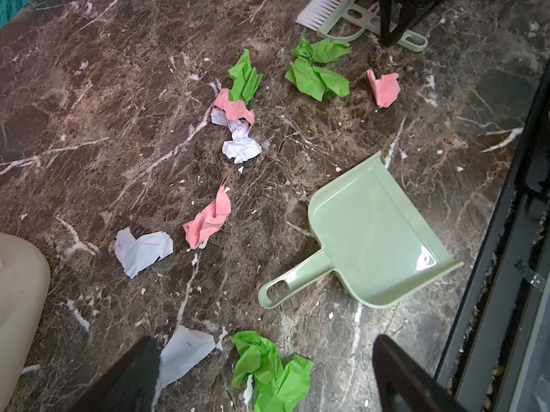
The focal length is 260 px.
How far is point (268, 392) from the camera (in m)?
0.221
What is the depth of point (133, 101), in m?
0.340
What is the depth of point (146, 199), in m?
0.298
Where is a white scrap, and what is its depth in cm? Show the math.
Position in the image: (185, 352)
Edge pixels: (169, 340), (192, 367)
Span in the image = sqrt((192 - 169)^2 + (367 - 340)^2) = 35 px
Actual span ≈ 3.4 cm
Distance from the camera = focal length * actual span / span in the image = 260 * 3.4 / 35 = 25.3 cm
